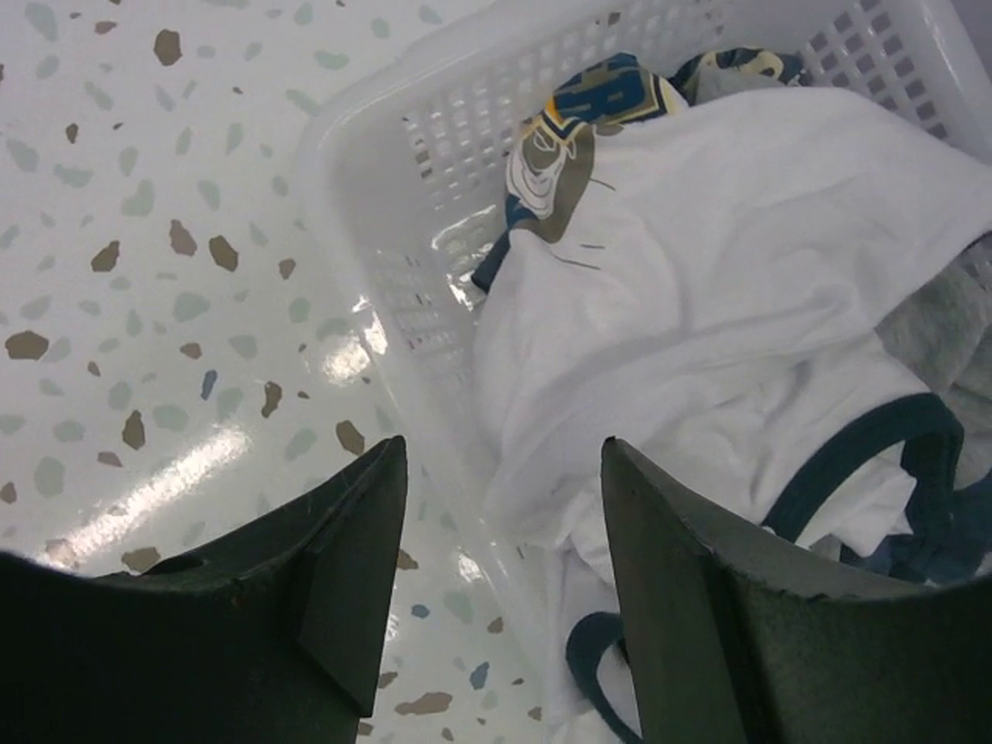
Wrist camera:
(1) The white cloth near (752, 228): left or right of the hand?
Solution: right
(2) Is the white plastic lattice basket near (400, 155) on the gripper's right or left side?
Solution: left
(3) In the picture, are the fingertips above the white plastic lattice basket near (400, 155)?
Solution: no
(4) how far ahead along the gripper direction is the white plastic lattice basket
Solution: 0.153 m
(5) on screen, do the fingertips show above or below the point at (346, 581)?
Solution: above
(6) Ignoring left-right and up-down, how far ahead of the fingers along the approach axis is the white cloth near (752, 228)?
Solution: 0.117 m
